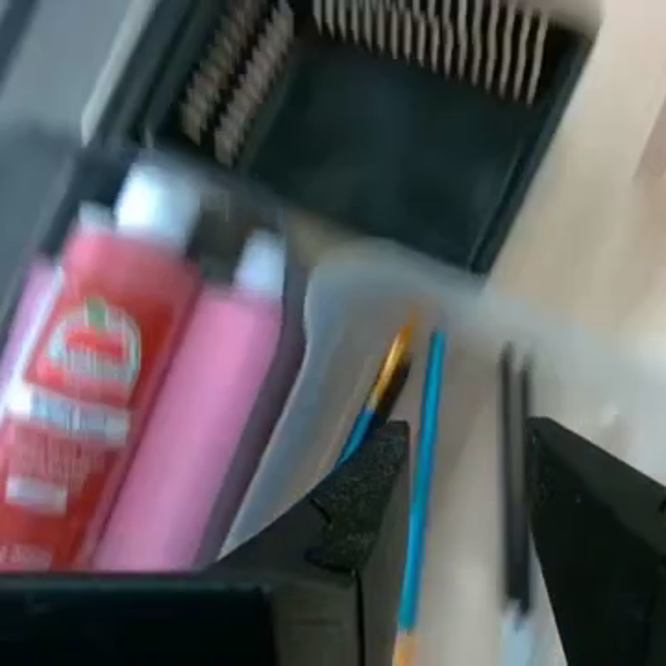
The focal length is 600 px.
Within the frame, could more equal-width items be lined up side by side to the left of the pink bottle @ column 193, row 435 than to its right?
No
If the red tube @ column 63, row 398 and the pink bottle @ column 193, row 435 were both pushed rightward across the camera's view, which of the red tube @ column 63, row 398 or the pink bottle @ column 193, row 435 would be in the lead?
The pink bottle
From the camera's own point of view, is the red tube @ column 63, row 398 toward its left or right?
Left
